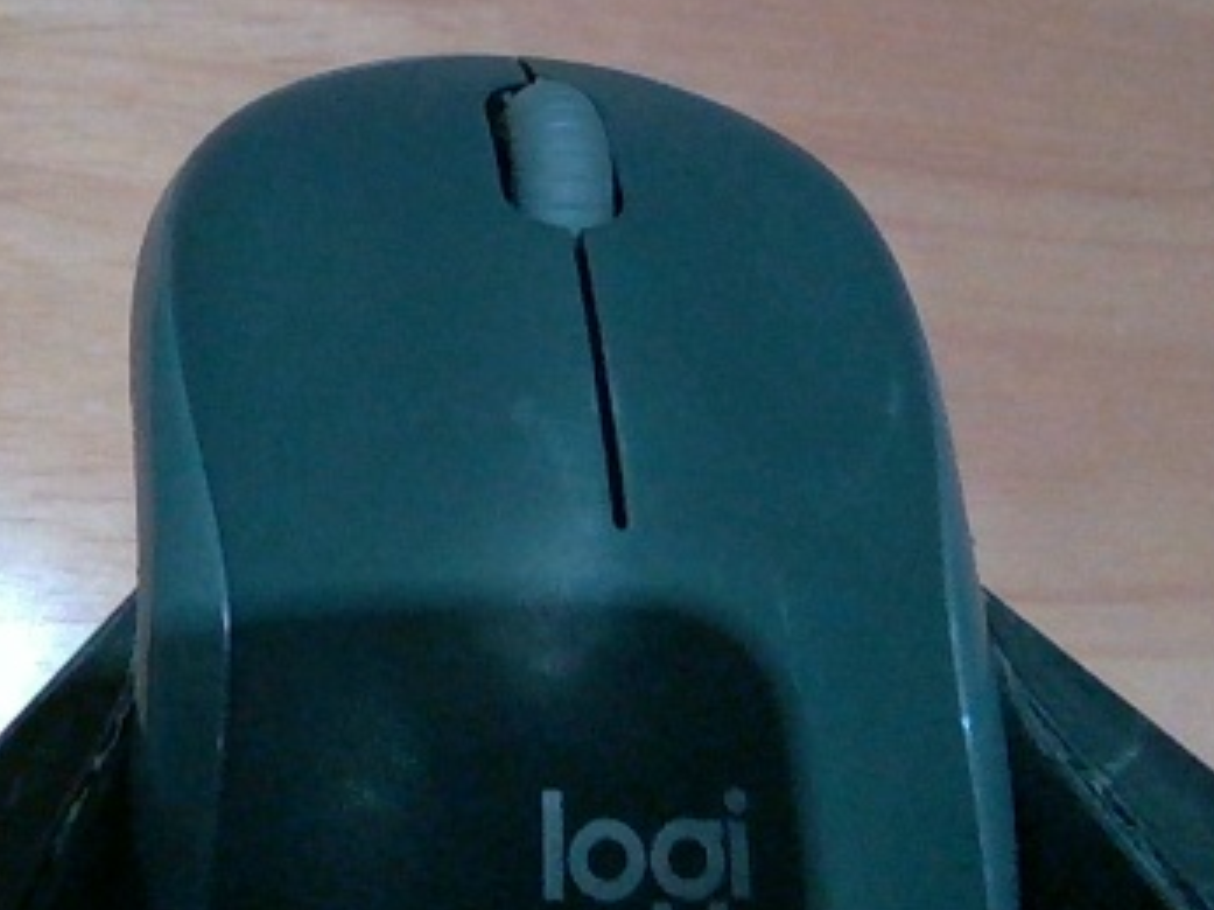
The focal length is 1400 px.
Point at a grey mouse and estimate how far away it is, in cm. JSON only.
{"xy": [572, 782], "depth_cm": 7.2}
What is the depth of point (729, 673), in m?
0.08
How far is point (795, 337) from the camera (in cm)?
9.1
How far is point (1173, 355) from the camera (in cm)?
19.7
